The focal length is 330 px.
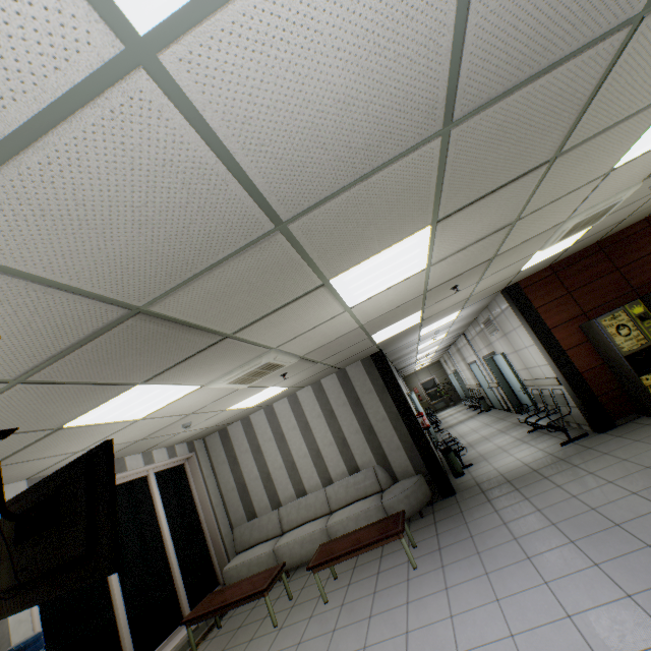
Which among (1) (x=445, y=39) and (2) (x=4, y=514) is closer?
(1) (x=445, y=39)

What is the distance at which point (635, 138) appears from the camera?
2.83 meters

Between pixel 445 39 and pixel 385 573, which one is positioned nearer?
pixel 445 39

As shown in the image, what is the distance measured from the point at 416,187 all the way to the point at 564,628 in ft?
12.0

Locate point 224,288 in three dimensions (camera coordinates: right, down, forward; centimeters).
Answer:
(-67, -25, 216)

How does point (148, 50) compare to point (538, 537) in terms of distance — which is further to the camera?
point (538, 537)

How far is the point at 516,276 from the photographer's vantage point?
6.41 meters

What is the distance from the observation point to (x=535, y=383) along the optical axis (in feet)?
26.4

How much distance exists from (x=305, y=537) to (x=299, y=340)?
4.63 m

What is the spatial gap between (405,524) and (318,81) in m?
5.93

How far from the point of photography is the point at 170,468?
7.11m

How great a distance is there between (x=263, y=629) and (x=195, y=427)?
133 inches

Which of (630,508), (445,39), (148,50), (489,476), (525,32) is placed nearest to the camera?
(148,50)

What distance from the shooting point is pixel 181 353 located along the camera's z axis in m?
2.83

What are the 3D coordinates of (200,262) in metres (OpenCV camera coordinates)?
(-0.69, -0.35, 1.82)

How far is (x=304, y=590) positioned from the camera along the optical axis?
216 inches

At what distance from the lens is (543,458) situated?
20.6ft

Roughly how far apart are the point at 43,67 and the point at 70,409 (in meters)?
2.95

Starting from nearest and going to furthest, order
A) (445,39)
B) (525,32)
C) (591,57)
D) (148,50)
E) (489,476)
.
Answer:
(148,50)
(445,39)
(525,32)
(591,57)
(489,476)

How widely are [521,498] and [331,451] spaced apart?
12.2 ft

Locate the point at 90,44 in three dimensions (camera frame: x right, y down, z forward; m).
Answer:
(-0.60, -0.71, 0.83)

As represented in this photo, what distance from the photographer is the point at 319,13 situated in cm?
98

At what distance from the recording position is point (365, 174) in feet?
5.76
